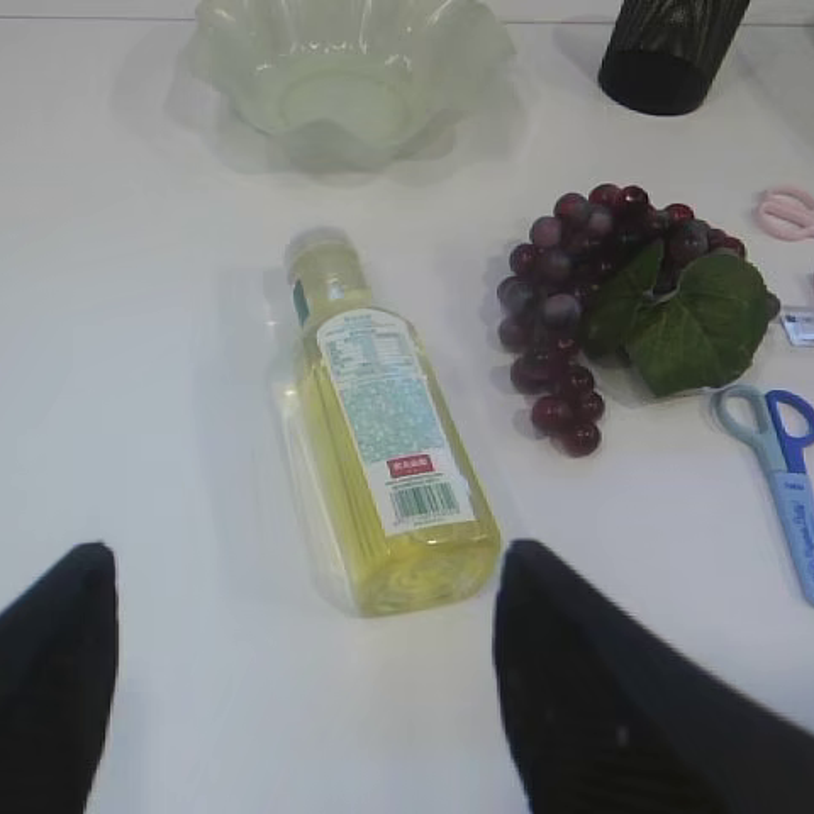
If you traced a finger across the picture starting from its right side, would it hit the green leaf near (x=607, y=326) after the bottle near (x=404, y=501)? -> no
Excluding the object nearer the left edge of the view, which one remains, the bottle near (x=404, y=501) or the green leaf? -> the green leaf
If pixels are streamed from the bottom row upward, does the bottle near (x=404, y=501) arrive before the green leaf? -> yes
